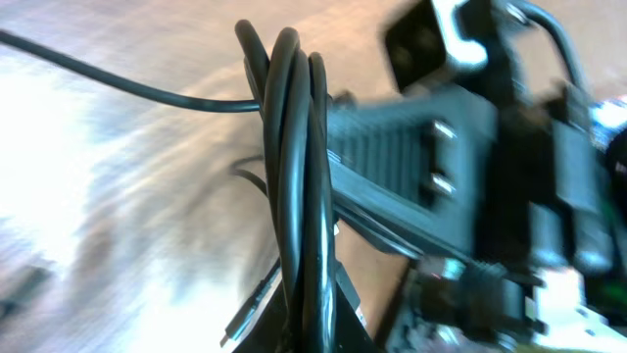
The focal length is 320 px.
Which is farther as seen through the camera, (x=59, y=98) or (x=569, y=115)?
(x=59, y=98)

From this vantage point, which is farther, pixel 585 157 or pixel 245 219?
pixel 245 219

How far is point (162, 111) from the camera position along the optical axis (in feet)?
0.877

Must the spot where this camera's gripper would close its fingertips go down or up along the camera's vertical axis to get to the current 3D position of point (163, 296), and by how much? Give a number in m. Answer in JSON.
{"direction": "down", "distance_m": 0.059}

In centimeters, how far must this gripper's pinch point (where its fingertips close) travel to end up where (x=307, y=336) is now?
3.4

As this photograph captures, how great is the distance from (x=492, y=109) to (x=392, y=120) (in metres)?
0.047

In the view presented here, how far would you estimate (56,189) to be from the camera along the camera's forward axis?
21.1 cm

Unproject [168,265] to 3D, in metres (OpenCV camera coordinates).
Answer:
(-0.117, 0.070, 0.253)

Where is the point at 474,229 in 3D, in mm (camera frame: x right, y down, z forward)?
(58, 19, 115)

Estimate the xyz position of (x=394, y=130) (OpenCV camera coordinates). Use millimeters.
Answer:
(29, -17, 118)

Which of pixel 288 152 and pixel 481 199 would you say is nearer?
pixel 288 152

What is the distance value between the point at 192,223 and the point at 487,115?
235mm

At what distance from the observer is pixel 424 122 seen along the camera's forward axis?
0.396 feet

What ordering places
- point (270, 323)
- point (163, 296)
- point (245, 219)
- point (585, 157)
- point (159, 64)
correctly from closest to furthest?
point (270, 323) < point (585, 157) < point (163, 296) < point (159, 64) < point (245, 219)

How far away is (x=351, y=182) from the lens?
0.356ft

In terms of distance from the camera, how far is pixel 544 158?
0.109m

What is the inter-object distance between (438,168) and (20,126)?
252mm

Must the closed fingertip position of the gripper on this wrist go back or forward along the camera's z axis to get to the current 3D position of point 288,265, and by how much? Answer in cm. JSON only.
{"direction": "back", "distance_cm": 3.2}

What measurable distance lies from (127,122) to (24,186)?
0.078 meters

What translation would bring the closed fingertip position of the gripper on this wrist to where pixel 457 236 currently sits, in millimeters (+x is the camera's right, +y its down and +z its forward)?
(51, -13, 17)

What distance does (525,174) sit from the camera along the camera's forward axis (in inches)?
4.40

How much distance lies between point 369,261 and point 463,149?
331 millimetres

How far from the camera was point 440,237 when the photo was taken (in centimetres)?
11.1

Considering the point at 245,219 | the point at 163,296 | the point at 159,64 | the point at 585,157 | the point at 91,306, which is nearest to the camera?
the point at 585,157

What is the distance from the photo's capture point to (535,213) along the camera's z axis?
0.104 meters

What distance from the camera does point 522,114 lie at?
123mm

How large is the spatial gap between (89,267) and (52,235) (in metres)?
0.031
